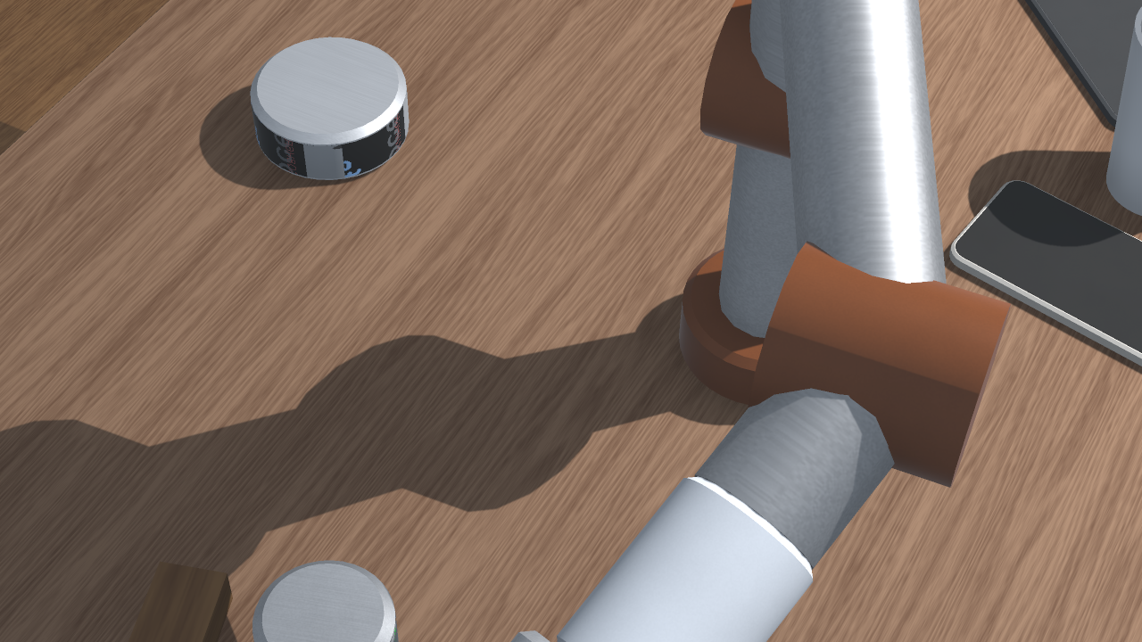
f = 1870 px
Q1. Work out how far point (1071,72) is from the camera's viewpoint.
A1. 108.9 centimeters

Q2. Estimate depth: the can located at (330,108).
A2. 100.9 centimeters

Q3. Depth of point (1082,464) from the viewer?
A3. 90.9 centimeters

